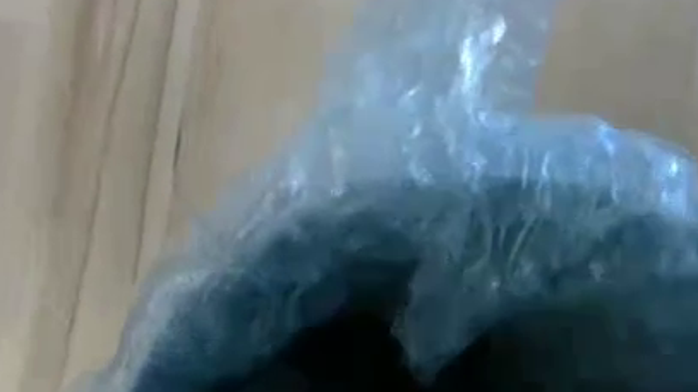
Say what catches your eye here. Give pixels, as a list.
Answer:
- wrap (465, 242)

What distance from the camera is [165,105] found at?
13.6 centimetres

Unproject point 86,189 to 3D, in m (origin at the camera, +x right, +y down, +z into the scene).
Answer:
(-0.066, -0.002, 0.138)

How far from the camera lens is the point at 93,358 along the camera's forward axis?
13.9cm

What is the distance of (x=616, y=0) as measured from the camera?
0.420ft

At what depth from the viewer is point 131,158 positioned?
13.7cm

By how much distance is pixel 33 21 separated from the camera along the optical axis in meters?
0.137

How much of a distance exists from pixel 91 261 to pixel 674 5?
0.150 m

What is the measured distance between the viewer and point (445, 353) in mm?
76

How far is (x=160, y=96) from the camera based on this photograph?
0.446 ft

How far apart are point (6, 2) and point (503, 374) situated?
0.474 feet

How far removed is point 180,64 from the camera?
0.135m

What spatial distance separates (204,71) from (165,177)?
2.8 cm

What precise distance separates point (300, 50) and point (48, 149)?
6.9 centimetres

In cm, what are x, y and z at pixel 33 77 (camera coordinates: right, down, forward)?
(-8.0, -3.0, 13.8)
